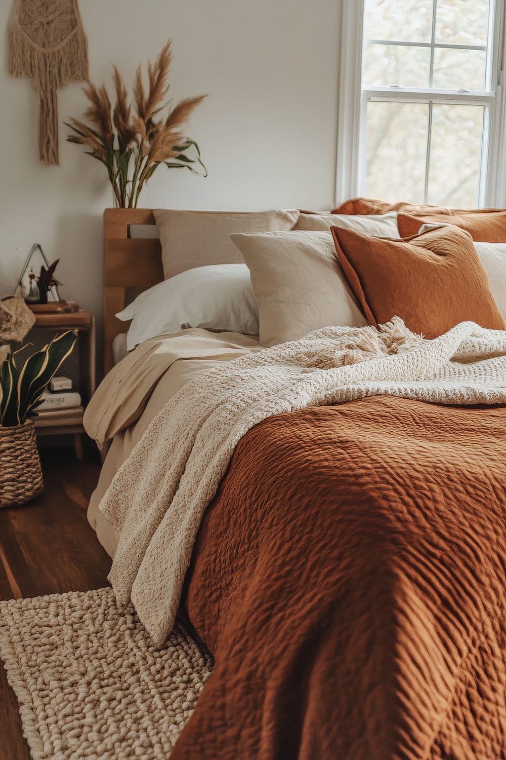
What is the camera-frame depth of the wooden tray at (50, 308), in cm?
268.0
